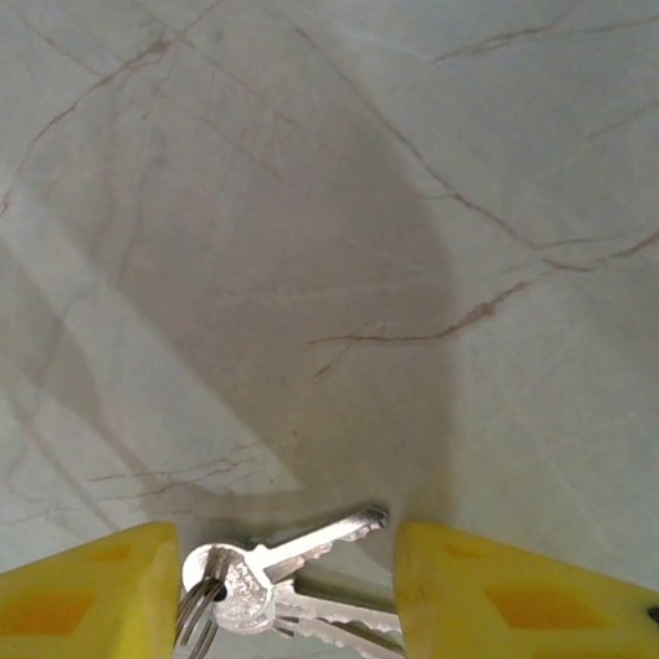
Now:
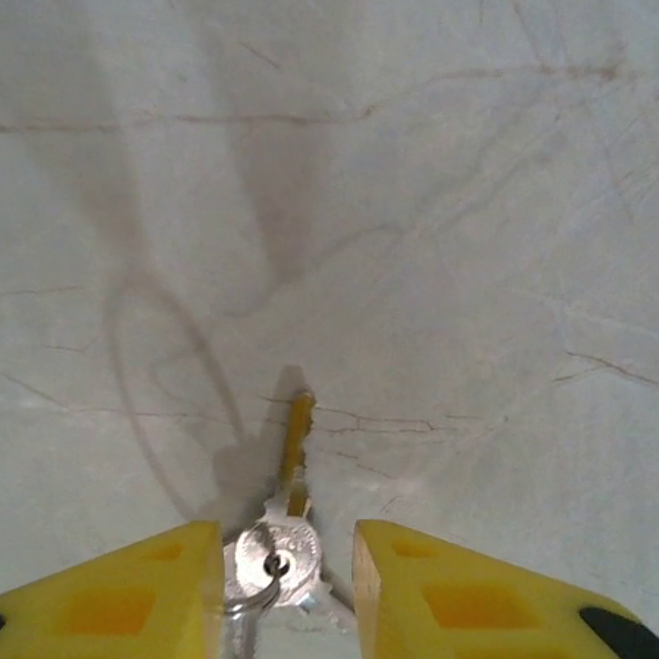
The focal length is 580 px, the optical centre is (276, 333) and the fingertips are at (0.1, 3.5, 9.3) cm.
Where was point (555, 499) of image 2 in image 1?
[399, 501]
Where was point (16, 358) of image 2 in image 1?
out of view
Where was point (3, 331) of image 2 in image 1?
out of view
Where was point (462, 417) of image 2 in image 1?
[253, 444]
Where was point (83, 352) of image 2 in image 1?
out of view
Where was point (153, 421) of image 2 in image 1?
[32, 523]
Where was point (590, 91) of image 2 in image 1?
[155, 74]
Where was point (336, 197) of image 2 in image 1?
[30, 287]
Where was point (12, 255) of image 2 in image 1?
out of view
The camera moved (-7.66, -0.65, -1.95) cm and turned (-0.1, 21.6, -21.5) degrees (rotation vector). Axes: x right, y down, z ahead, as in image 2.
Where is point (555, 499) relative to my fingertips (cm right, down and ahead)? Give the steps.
Match in image 1: (399, 501)
Lens distortion: small
With the camera's turn undone = (399, 501) rotated by (0.1, -21.6, 21.5) degrees = (111, 494)
Disparity in x = 111 − 555 = -444 px
Pixels from centre = 111 − 276 = -165 px
Depth = (focal length × move right − pixels from centre × move ahead) / disparity = (580 × (-7.66) − (-165) × (-1.95)) / (-444) = (-4442.8 − 321.75) / (-444) = -4764.55 / (-444) = 10.7 cm
Right of the camera = (x − centre x) × depth / focal length = (555 − 276) × 10.7 / 580 = 5.1 cm
Down from the camera = (y − centre y) × depth / focal length = (499 − 333) × 10.7 / 580 = 3.1 cm
From the fingertips = (right, down, depth) − fingertips = (5.1, 3.1, 10.7) − (0.1, 3.5, 9.3) = (5.0, -0.4, 1.4) cm
Between the fingers? no
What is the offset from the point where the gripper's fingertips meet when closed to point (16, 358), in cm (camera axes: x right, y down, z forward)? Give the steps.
Match in image 1: out of view, so can't triangulate
Depth by eye ≈ 10.7 cm
Right of the camera = (x − centre x) × depth / focal length = (16 − 276) × 10.7 / 580 = -4.8 cm
Down from the camera = (y − centre y) × depth / focal length = (358 − 333) × 10.7 / 580 = 0.5 cm
From the fingertips = (right, down, depth) − fingertips = (-4.8, 0.5, 10.7) − (0.1, 3.5, 9.3) = (-4.9, -3.0, 1.4) cm
Between the fingers? no
